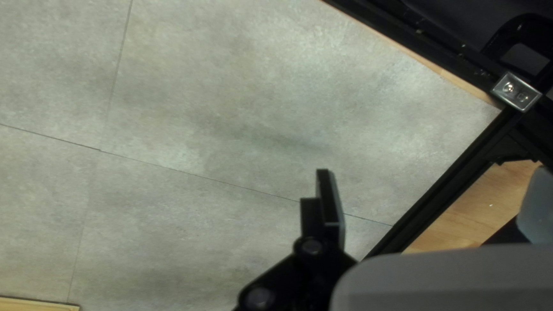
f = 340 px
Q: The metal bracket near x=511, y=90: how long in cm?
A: around 3.4 cm
